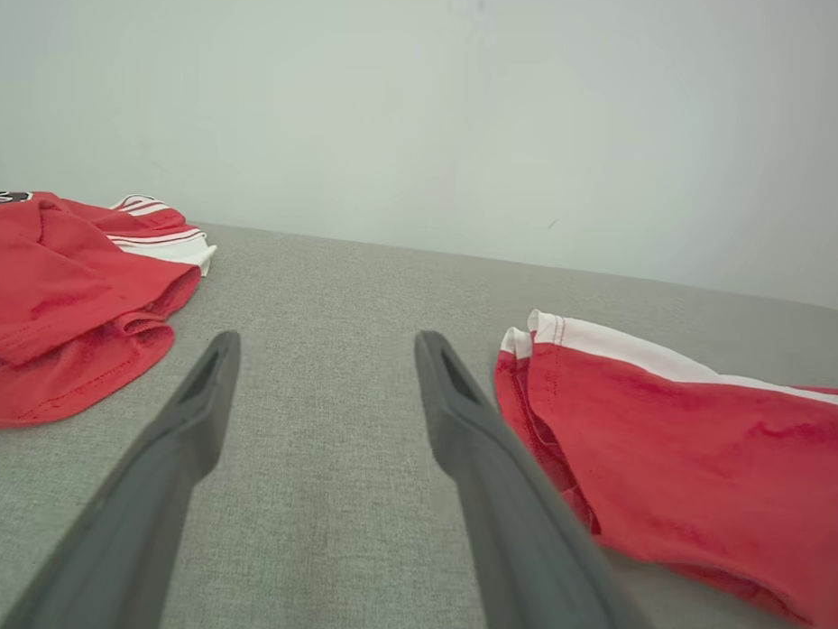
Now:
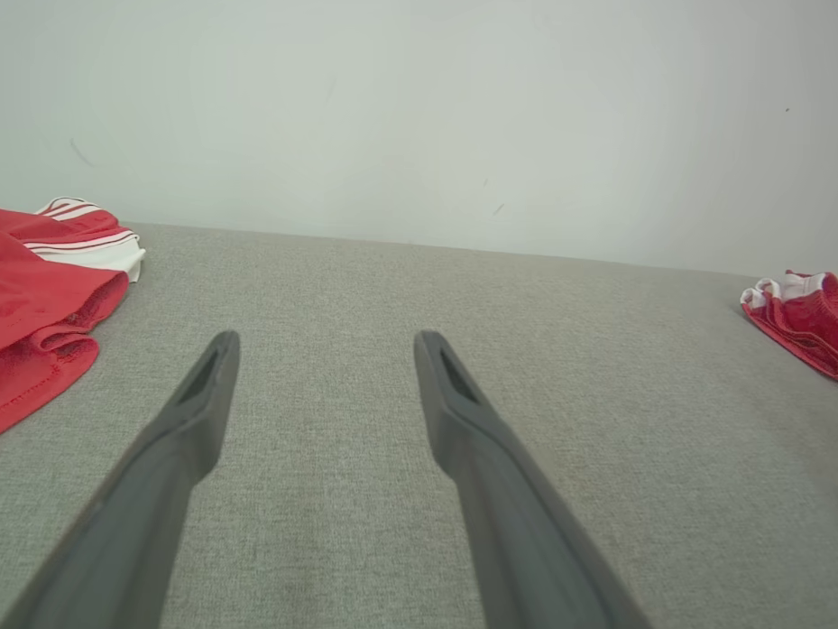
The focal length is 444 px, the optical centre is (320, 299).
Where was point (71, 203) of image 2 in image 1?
[143, 200]
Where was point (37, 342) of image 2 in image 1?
[120, 326]
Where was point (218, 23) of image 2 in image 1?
[286, 33]
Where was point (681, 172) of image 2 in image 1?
[748, 194]
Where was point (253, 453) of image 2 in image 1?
[321, 444]
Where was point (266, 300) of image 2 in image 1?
[328, 301]
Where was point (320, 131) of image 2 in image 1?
[378, 140]
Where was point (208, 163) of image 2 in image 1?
[267, 168]
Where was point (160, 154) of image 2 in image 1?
[221, 158]
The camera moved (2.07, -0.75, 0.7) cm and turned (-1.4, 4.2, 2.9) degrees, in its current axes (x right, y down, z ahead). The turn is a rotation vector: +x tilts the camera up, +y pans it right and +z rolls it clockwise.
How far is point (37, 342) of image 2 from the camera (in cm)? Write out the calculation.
Match in image 1: (120, 326)
Lens distortion: small
Without the rotation = (120, 326) rotated by (1.4, -4.2, -2.9) degrees = (81, 327)
Parallax in x = 81 - 37 = 44 px
Pixels from centre = 81 - 320 = -239 px
Depth = (focal length * move right - pixels from centre * move ahead) / parallax = (444 * 2.07 - (-239) * 0.7) / 44 = (919.08 - (-167.3)) / 44 = 1086.38 / 44 = 24.7 cm
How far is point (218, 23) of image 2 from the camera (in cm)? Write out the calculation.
Match in image 1: (286, 33)
Lens distortion: small
Without the rotation = (286, 33) rotated by (1.4, -4.2, -2.9) degrees = (238, 18)
Parallax in x = 238 - 218 = 20 px
Pixels from centre = 238 - 320 = -82 px
Depth = (focal length * move right - pixels from centre * move ahead) / parallax = (444 * 2.07 - (-82) * 0.7) / 20 = (919.08 - (-57.4)) / 20 = 976.48 / 20 = 48.8 cm
